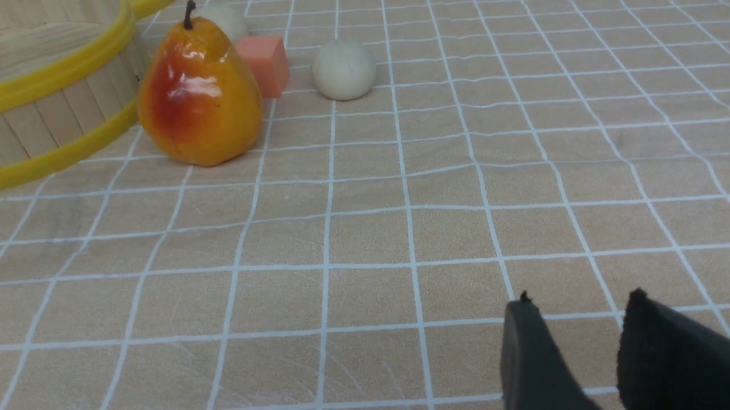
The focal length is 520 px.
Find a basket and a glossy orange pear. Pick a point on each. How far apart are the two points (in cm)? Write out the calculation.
Basket: pixel (74, 63), depth: about 35.0 cm
Glossy orange pear: pixel (198, 101), depth: about 32.2 cm
Offset in the image plane: about 9.8 cm
Depth offset = 35.0 - 32.2 = 2.8 cm
Straight-line distance = sqrt(offset in the image plane^2 + depth offset^2) = sqrt(9.8^2 + 2.8^2) = 10.2 cm
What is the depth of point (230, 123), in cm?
33.5
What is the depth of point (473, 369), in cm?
24.3
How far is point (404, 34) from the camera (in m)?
0.497
